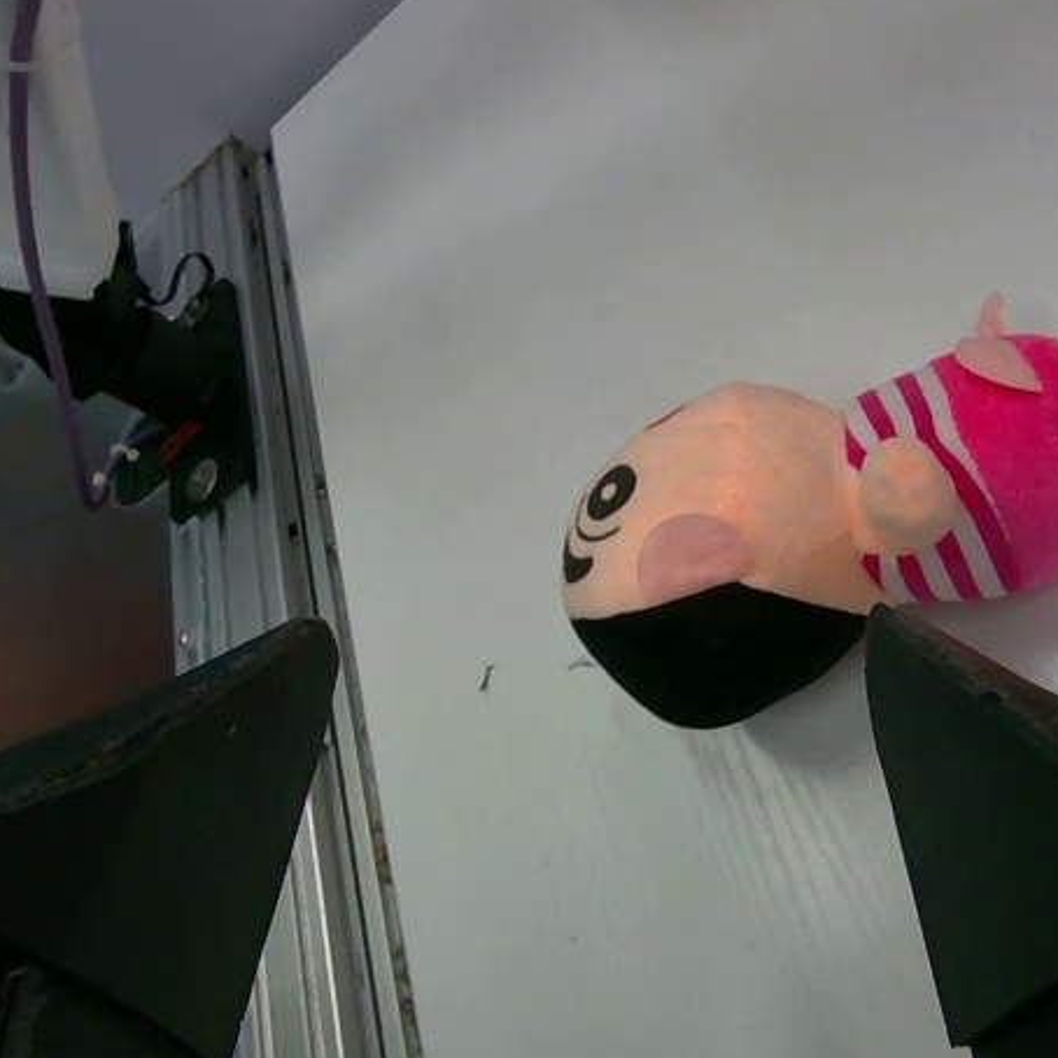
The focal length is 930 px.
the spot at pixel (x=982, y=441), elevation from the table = 74 millimeters
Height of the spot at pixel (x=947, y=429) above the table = 75 millimeters
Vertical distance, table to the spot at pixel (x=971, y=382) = 71 millimeters
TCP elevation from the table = 182 millimeters
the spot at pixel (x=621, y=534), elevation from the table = 100 millimeters
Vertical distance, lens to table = 301 millimeters
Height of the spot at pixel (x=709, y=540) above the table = 96 millimeters
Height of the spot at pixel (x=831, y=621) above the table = 58 millimeters
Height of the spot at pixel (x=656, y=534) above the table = 101 millimeters
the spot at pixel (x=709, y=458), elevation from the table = 95 millimeters
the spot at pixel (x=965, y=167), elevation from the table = 0 millimeters
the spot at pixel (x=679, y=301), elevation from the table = 0 millimeters
